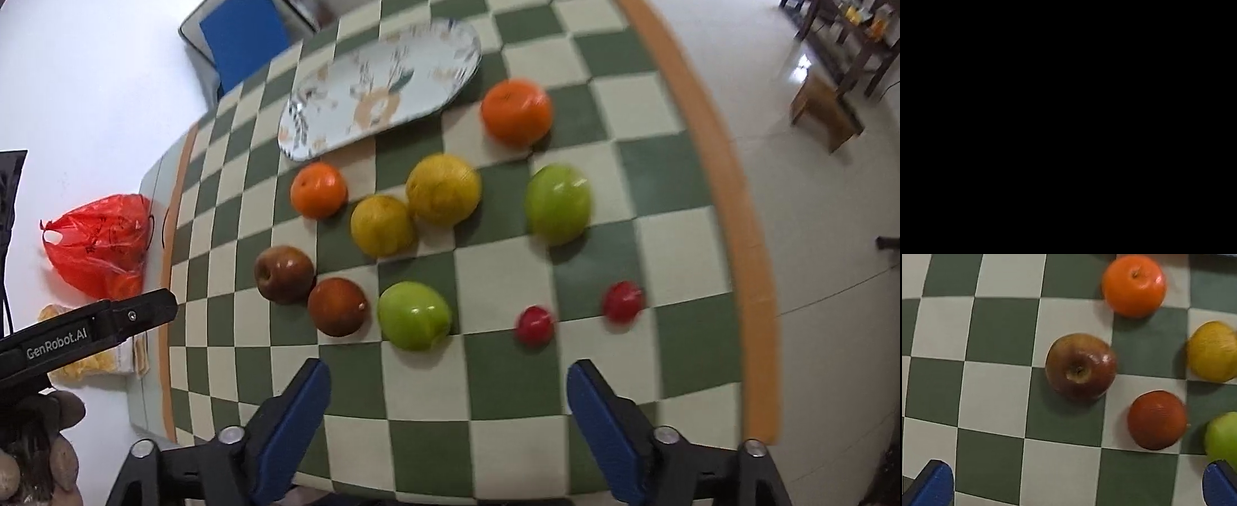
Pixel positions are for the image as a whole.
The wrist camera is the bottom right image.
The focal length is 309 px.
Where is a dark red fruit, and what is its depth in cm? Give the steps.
Location: (1157, 420)
Endpoints: (1126, 424), (1187, 416)
Apparent size = √((1187 − 1126)² + (424 − 416)²) = 62 px
Actual size ≈ 5.2 cm
Distance = focal length × actual size / apparent size = 309 × 5.2 / 62 = 25.9 cm
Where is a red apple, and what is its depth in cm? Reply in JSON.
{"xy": [1080, 366], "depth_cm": 25.4}
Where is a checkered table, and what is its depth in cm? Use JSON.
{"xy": [974, 313], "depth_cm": 31.9}
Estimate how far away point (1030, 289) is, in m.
0.31
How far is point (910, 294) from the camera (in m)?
0.33
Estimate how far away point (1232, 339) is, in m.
0.24
